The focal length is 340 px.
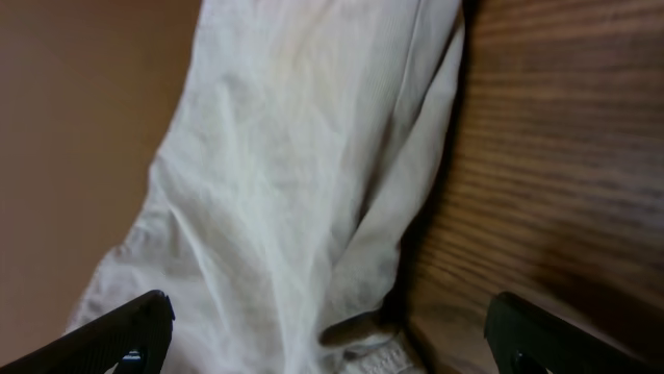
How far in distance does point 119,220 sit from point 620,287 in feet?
1.906

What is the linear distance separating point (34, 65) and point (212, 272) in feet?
1.570

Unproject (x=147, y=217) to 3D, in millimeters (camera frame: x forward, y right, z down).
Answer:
(310, -171, 28)

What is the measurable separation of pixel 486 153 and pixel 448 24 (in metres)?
0.045

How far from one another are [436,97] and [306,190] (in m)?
0.099

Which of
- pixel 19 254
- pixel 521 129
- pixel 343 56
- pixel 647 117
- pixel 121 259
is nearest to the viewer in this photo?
pixel 647 117

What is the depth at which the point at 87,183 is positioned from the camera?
498 mm

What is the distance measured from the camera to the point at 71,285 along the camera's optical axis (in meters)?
0.485

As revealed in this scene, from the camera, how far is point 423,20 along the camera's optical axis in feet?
0.374

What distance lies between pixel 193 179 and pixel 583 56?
0.271 m

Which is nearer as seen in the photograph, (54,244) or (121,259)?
(121,259)

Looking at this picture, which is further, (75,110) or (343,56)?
(75,110)

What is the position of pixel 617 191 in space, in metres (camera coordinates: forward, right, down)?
(0.090, 0.076, 0.001)

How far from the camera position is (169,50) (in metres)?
0.411

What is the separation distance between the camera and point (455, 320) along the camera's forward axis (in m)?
0.128

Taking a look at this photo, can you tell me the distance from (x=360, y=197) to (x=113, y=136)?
1.719ft

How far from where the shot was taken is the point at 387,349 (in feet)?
0.466

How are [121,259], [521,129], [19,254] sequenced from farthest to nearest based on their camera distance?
[19,254] > [121,259] > [521,129]

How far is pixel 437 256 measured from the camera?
0.435 feet

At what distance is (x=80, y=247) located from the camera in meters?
0.492

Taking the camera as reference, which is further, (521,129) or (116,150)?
(116,150)

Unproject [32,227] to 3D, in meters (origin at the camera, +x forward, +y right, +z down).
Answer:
(0.471, -0.424, 0.058)

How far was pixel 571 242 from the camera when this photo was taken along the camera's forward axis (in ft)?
0.322
